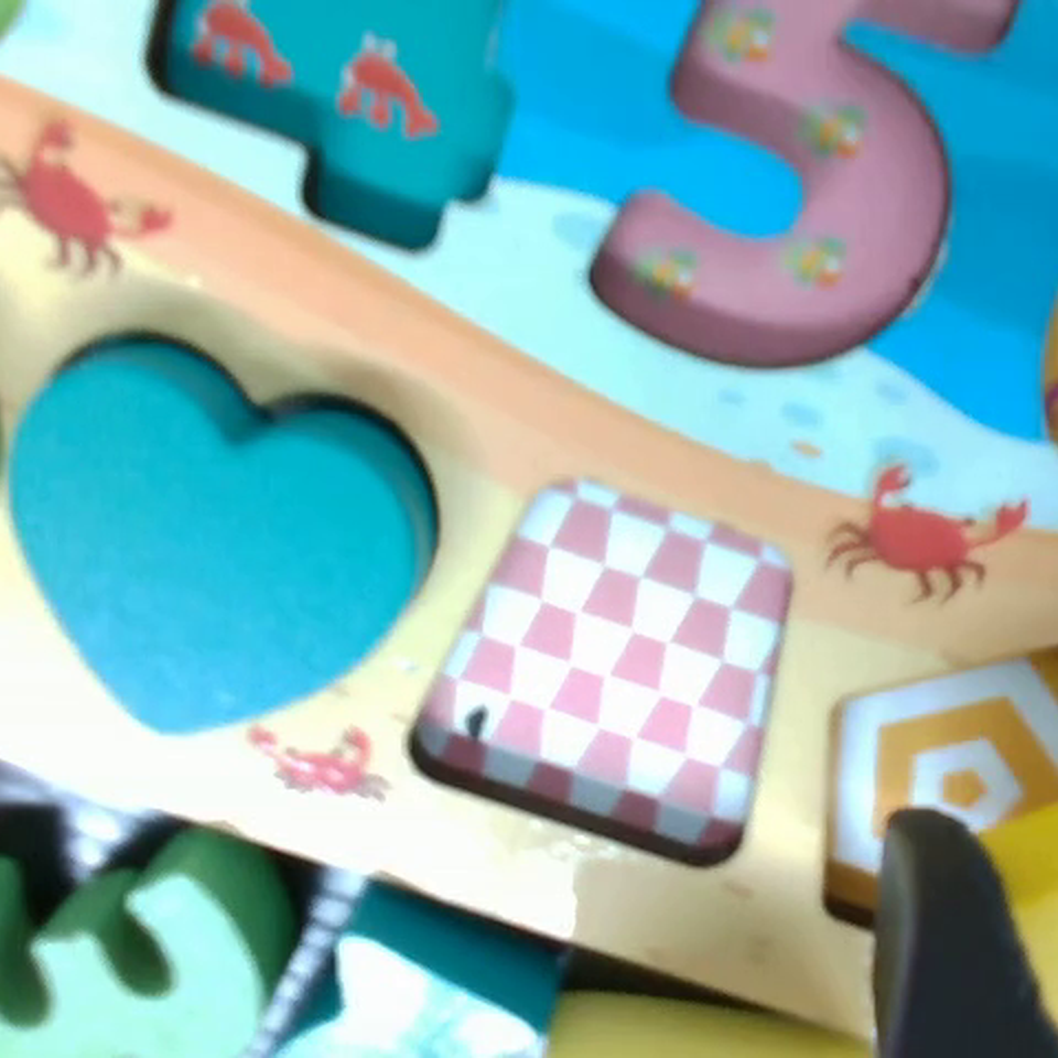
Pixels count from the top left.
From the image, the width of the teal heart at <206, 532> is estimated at 2.9 centimetres.
